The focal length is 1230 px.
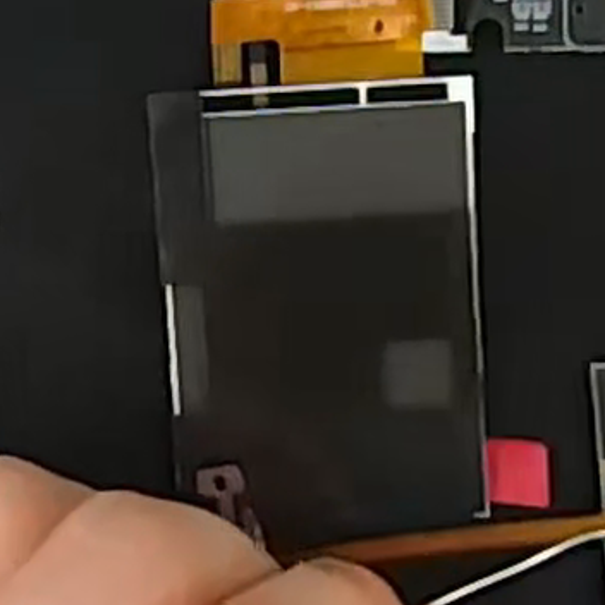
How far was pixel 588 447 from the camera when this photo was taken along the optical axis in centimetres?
17.4

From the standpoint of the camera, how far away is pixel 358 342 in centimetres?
17.2

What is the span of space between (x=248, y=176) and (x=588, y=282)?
0.048 metres

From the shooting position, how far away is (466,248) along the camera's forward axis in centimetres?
16.8

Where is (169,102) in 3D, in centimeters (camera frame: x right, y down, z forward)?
(-1.8, -2.7, 16.3)

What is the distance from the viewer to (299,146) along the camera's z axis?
0.165m

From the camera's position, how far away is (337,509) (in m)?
0.176

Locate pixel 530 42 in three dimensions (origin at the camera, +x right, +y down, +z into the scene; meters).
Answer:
(0.030, -0.034, 0.162)

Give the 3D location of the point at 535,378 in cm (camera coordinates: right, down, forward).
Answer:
(3.2, 1.0, 17.3)

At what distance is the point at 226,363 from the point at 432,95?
0.151ft

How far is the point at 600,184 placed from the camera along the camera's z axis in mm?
168

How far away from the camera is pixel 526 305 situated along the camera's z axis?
171 millimetres

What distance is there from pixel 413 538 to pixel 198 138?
0.203 ft

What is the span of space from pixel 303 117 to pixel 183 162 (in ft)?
0.057

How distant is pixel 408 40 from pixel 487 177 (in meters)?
0.021

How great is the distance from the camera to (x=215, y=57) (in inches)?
6.32

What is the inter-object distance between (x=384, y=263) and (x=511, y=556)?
43 millimetres

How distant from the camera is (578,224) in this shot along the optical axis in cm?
16.9
